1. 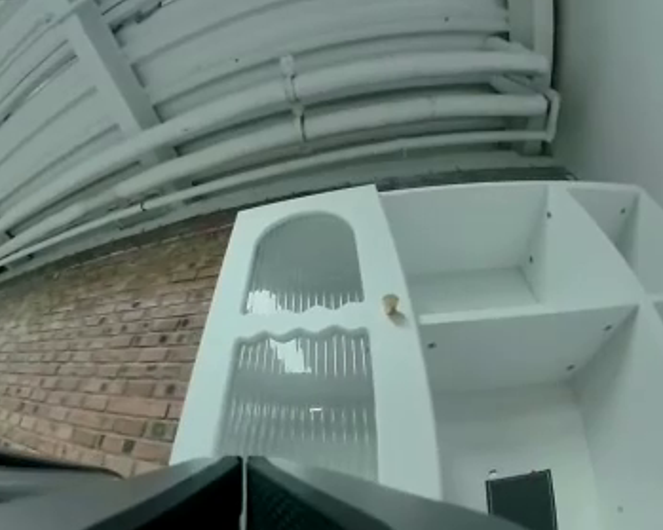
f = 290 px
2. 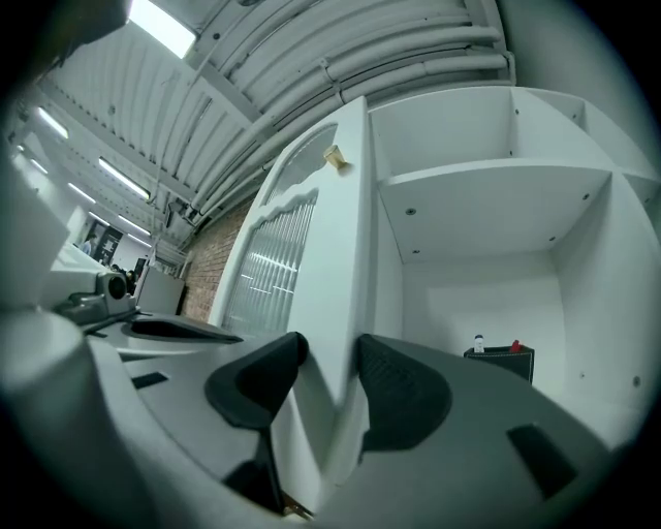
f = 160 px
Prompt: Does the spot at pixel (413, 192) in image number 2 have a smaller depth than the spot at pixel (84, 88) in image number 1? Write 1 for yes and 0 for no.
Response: 1

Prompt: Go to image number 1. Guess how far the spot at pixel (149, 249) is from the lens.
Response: 119.8 cm

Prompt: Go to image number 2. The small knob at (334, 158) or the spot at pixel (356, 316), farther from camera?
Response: The small knob at (334, 158)

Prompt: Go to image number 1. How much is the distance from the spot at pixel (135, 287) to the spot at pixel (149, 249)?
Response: 27.0 cm

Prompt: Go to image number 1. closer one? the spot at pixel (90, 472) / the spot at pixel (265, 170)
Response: The spot at pixel (90, 472)

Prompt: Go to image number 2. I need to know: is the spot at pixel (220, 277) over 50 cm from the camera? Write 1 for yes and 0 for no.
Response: 1

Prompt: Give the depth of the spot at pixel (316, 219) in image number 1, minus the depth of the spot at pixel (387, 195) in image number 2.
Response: 38.7 cm

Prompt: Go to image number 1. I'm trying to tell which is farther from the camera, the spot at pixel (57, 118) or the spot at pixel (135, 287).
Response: The spot at pixel (57, 118)

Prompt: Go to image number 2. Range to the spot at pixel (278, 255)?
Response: 17.8 cm

